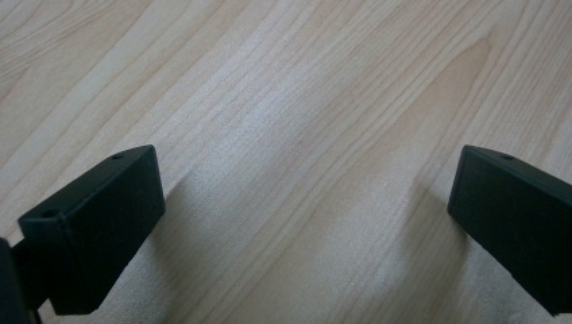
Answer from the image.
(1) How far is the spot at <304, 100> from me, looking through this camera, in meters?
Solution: 0.111 m
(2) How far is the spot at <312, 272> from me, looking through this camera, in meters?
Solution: 0.088 m
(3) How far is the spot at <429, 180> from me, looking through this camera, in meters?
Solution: 0.100 m
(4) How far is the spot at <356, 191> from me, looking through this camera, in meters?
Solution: 0.098 m
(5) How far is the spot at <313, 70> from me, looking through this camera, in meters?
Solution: 0.117 m
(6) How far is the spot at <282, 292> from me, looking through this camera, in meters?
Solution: 0.086 m
